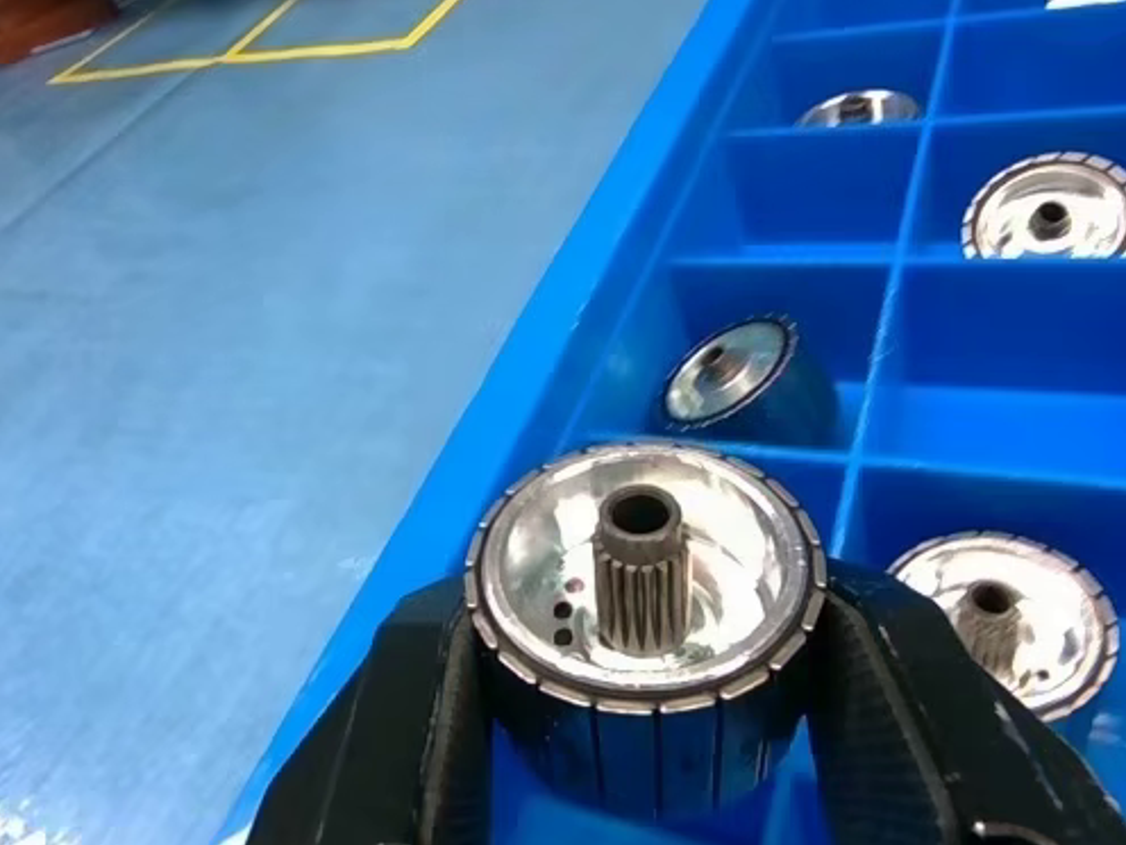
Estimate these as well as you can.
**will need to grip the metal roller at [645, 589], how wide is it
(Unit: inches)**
1.3 in

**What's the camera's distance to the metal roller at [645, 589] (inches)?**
3.4 in

